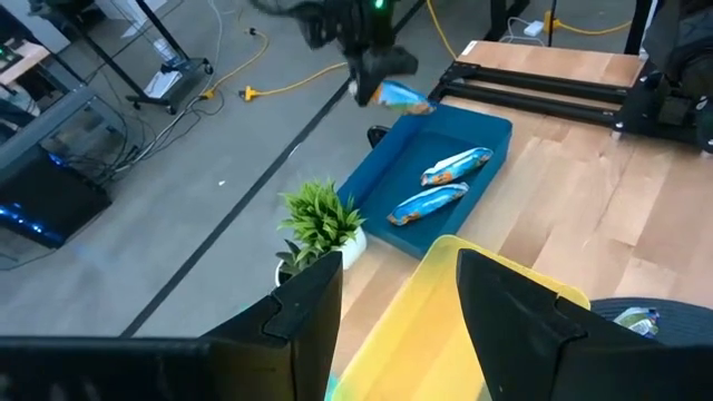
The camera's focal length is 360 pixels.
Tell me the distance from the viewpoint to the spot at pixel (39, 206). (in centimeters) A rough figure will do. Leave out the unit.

218

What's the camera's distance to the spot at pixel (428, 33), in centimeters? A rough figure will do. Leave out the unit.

244

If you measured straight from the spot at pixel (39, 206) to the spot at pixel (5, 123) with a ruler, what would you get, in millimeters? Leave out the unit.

643

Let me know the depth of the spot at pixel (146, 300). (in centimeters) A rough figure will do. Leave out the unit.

181

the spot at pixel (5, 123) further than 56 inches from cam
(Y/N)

Y

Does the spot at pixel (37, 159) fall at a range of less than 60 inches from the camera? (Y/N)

N

